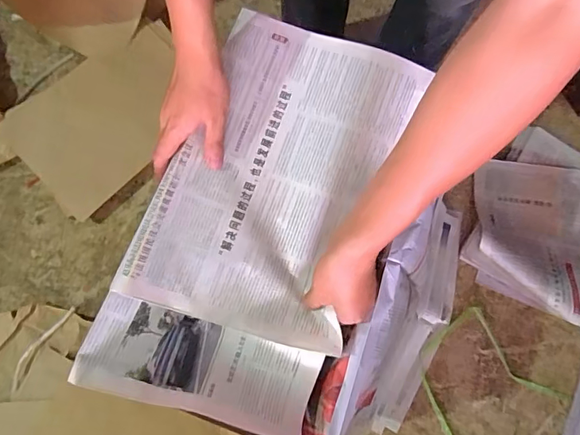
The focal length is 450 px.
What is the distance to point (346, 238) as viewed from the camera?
454 millimetres

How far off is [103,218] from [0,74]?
46.4 centimetres

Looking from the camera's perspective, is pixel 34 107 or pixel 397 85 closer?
pixel 397 85

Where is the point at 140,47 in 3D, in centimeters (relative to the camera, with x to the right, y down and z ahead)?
(-37.8, -43.0, 115.9)

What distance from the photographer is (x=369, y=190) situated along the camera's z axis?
447mm

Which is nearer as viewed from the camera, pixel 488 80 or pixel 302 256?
pixel 488 80

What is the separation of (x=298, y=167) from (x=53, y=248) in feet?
2.464

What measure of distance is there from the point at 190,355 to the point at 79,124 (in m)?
0.805

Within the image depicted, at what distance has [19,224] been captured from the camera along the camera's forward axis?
3.509 ft

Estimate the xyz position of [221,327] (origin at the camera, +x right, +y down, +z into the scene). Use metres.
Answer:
(-0.084, 0.135, 0.559)

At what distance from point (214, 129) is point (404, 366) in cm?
73.9

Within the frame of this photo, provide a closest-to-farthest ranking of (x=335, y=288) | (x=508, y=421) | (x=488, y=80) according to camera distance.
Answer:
(x=488, y=80), (x=335, y=288), (x=508, y=421)

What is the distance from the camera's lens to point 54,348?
0.991 meters

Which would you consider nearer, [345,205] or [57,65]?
[345,205]

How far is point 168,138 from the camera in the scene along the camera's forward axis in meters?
0.538

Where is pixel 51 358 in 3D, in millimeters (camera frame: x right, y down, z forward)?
(-509, 302, 984)

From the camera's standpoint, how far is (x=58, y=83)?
1145 mm

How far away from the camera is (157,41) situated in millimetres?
1168

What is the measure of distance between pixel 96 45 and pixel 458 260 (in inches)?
40.53

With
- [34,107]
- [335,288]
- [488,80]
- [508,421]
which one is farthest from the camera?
[34,107]

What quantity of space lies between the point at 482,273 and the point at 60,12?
116.5cm

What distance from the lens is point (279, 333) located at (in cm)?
54.3

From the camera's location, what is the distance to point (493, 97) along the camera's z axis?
35.3 cm
